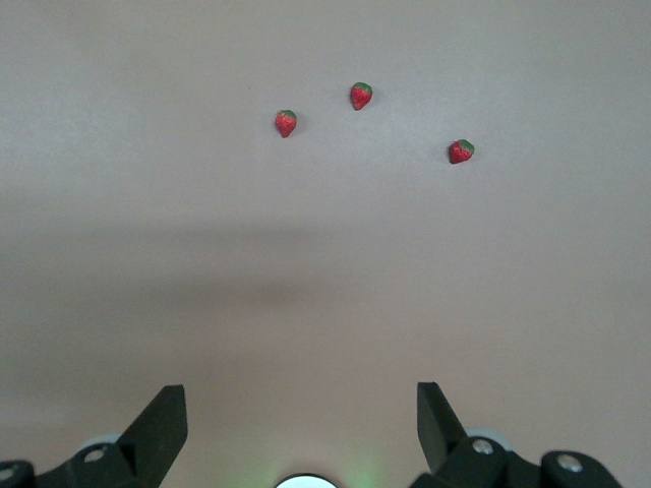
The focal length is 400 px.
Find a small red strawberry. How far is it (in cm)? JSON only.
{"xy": [462, 149], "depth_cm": 58.3}
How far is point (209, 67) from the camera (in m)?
0.588
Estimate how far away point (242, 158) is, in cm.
61.3
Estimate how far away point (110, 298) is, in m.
0.660
